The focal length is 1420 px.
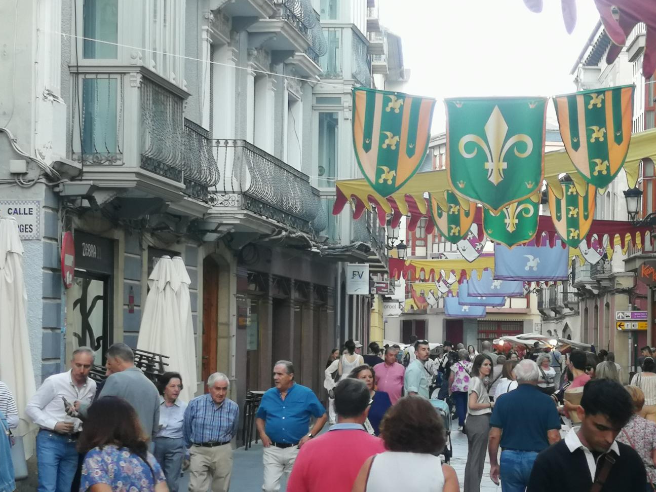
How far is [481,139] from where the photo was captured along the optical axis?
16.3 meters

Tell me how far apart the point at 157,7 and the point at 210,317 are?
7811mm

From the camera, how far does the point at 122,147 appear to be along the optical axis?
19121mm

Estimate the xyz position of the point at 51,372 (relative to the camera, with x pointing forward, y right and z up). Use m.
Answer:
(18.25, -3.48, -1.60)

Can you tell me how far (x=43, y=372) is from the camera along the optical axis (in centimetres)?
1805

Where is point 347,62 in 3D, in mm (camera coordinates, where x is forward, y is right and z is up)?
(38114, 538, 4879)

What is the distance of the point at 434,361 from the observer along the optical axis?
40380mm

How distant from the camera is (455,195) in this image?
891 inches

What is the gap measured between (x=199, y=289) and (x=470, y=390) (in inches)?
347

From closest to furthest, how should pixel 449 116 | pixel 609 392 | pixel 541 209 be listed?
pixel 609 392 < pixel 449 116 < pixel 541 209

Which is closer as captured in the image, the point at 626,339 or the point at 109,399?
the point at 109,399

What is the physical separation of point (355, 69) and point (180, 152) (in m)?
18.5

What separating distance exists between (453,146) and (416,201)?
935cm

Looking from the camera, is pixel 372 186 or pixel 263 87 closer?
pixel 372 186

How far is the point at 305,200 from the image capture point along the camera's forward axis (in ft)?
103

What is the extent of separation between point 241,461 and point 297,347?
11780 millimetres

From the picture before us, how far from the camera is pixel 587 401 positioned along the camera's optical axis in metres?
5.43

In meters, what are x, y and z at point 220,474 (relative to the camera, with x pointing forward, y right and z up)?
(13.93, -1.05, -2.22)

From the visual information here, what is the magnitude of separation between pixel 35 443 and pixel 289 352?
19901 millimetres

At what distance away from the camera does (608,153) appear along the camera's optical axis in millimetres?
15429

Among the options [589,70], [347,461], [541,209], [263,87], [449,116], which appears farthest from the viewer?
[589,70]

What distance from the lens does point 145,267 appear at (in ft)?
73.9

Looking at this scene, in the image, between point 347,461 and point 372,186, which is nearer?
point 347,461
